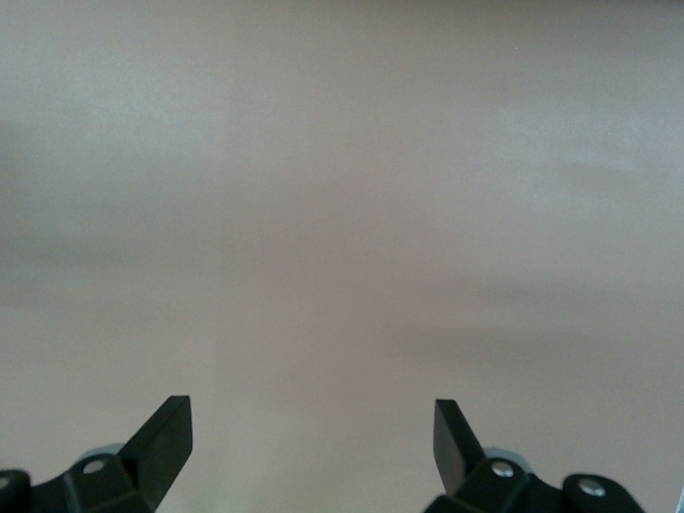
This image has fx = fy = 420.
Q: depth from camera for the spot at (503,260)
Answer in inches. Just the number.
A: 22.2
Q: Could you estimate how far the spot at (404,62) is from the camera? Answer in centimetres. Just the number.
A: 51.9
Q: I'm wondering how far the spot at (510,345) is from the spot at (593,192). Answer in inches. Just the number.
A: 9.3
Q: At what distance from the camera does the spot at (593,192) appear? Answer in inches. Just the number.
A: 21.5
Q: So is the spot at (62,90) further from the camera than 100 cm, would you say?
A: No
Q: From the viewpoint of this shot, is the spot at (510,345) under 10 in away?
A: No
